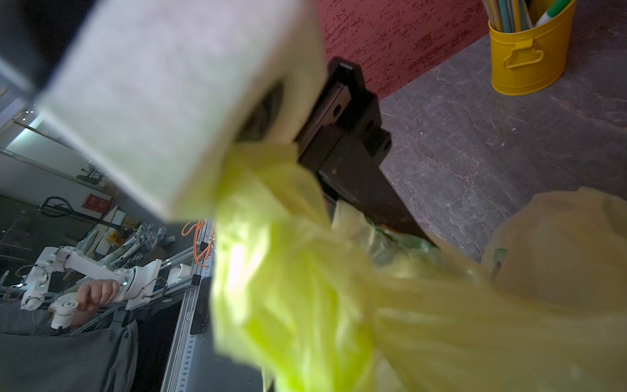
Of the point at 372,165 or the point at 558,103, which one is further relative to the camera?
the point at 558,103

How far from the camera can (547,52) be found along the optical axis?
32.1 cm

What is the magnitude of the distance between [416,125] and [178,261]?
2.880 feet

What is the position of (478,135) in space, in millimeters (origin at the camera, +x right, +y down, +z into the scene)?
(291, -100, 397)

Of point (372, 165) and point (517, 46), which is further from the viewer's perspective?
point (517, 46)

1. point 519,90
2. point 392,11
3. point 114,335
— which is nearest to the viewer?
point 519,90

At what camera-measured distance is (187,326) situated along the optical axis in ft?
2.189

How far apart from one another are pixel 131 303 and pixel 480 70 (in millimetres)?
1268

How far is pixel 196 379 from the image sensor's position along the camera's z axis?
1.825 ft

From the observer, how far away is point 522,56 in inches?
12.96

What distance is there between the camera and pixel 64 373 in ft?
2.350

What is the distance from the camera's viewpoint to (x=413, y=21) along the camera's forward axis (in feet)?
1.600

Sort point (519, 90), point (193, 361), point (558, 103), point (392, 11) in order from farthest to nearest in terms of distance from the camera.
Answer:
point (193, 361), point (392, 11), point (519, 90), point (558, 103)

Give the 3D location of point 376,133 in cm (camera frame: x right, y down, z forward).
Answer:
(3.8, -3.5, 13.4)

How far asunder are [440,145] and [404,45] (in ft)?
0.852

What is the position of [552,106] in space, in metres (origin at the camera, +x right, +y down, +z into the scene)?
(0.370, -0.129, 0.349)

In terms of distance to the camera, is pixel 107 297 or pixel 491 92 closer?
pixel 491 92

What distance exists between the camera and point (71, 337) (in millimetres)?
784

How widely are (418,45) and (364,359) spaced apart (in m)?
0.646

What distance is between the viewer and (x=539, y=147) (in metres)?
0.337

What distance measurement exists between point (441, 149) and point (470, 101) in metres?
0.105

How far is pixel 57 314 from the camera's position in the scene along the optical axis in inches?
25.95

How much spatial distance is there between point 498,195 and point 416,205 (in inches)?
4.61
